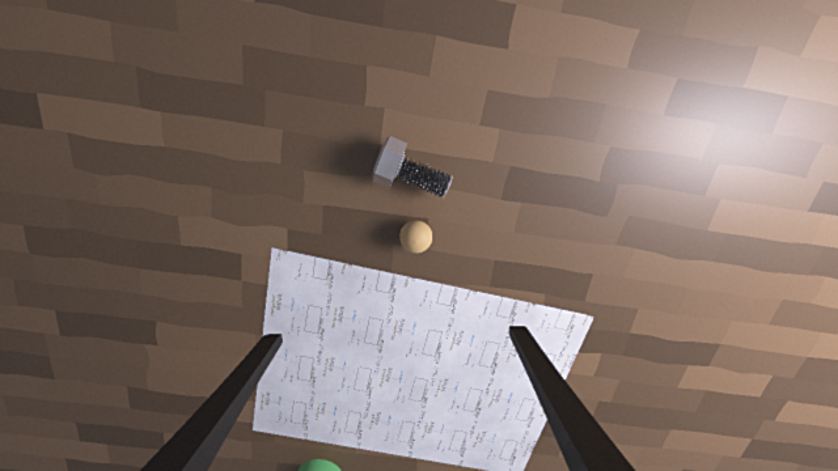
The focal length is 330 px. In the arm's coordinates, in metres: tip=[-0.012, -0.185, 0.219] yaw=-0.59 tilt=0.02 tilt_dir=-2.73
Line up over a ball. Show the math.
Ball: at (415, 236)
Spot straight below the gripper: (405, 239)
Gap right in the image: about 0.008 m
Gap up in the image: about 0.003 m
Image right, in the arm's axes = (cos(yaw), sin(yaw)) = (cos(-0.59), sin(-0.59)) = (0.831, -0.556)
Image up, in the arm's axes = (-sin(yaw), cos(yaw)) = (0.556, 0.831)
Move = gap right * image right + gap up * image up = 0.008 * (0.831, -0.556) + 0.003 * (0.556, 0.831) = (0.008, -0.002) m
Target = tip + move = (-0.012, -0.185) + (0.008, -0.002) = (-0.004, -0.187) m
Length of the move = sqrt(0.008^2 + (-0.002)^2) = 0.008 m
Lined up before moving (within 0.02 m)? 0.008 < 0.02, so yes
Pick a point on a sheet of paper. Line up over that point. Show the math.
Sheet of paper: at (405, 364)
Spot straight below the gripper: (405, 239)
Gap right in the image: about -0.007 m
Gap up in the image: about -0.137 m
Image right, in the arm's axes = (cos(yaw), sin(yaw)) = (cos(-0.59), sin(-0.59)) = (0.831, -0.556)
Image up, in the arm's axes = (-sin(yaw), cos(yaw)) = (0.556, 0.831)
Move = gap right * image right + gap up * image up = -0.007 * (0.831, -0.556) + (-0.137) * (0.556, 0.831) = (-0.082, -0.110) m
Target = tip + move = (-0.012, -0.185) + (-0.082, -0.110) = (-0.094, -0.295) m
Length of the move = sqrt((-0.082)^2 + (-0.110)^2) = 0.137 m
Lined up before moving (within 0.02 m)? 0.137 >= 0.02, so no
